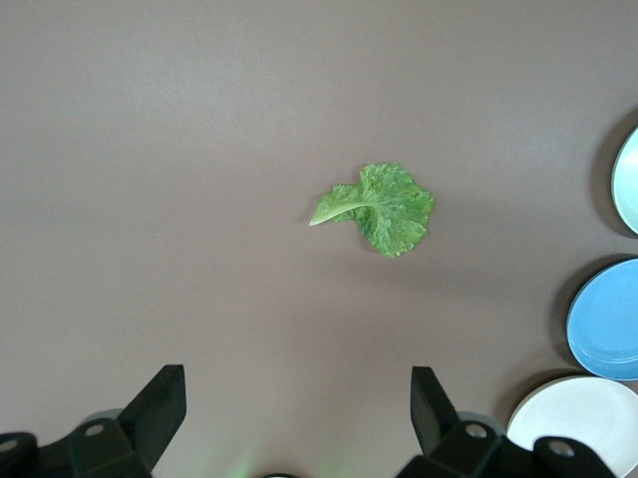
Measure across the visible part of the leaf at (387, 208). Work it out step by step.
Actual size ≈ 14.2 cm
Edges: (333, 186), (425, 224)
Size in the image = √((425 − 333)² + (224 − 186)²) = 100 px
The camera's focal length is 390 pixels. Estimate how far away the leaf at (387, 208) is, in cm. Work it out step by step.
Distance from the camera = focal length × actual size / size in the image = 390 × 14.2 / 100 = 55.4 cm
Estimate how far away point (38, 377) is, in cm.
62.9
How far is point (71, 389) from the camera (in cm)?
63.3
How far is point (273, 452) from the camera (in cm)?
66.0
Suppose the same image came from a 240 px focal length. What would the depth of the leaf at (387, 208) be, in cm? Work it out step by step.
Distance from the camera = focal length × actual size / size in the image = 240 × 14.2 / 100 = 34.1 cm
